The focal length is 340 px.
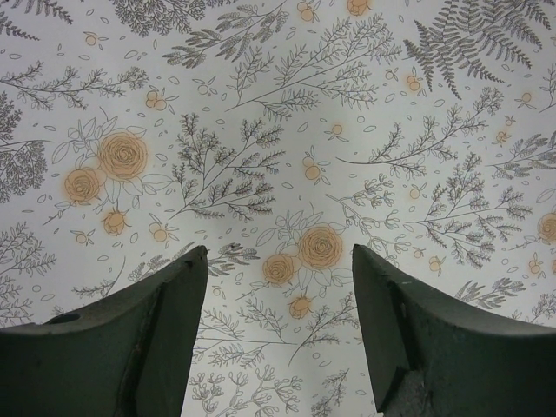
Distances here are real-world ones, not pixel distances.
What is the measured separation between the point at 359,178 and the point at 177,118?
161mm

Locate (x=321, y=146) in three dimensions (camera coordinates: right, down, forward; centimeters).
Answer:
(3.2, -5.4, 29.1)

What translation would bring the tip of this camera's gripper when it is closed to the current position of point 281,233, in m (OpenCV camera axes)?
(0.001, 0.001, 0.144)

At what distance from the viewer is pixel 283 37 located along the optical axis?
28.1 centimetres

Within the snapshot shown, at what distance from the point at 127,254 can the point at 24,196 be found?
9.2 centimetres

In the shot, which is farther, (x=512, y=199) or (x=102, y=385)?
(x=512, y=199)

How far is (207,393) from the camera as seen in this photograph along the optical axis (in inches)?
11.73

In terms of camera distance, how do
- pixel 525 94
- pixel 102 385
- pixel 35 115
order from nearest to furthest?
pixel 102 385, pixel 35 115, pixel 525 94

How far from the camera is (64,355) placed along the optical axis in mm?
52

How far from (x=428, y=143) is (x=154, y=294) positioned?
0.276 meters

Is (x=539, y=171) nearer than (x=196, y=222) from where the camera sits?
No

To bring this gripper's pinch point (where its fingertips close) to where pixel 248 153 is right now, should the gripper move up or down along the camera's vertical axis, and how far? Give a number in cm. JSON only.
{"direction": "up", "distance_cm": 6.7}

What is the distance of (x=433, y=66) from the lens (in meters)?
0.294

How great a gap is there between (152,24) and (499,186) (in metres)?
0.330

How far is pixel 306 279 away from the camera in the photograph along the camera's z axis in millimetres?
298

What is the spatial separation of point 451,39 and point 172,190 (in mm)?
273

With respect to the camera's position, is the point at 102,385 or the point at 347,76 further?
the point at 347,76

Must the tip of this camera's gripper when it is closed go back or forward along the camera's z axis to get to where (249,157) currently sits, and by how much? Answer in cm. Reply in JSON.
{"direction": "forward", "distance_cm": 13.7}

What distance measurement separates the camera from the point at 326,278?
0.984 feet

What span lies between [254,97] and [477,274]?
257 millimetres

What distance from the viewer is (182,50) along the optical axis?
274 millimetres

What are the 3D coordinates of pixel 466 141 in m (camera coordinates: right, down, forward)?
(0.164, -0.061, 0.302)

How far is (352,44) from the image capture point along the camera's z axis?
11.26 inches

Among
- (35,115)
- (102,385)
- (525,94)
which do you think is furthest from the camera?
(525,94)

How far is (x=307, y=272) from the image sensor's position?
0.298m

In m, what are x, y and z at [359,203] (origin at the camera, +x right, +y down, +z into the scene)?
(0.066, -0.005, 0.298)

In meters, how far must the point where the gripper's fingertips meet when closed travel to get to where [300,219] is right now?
0.146
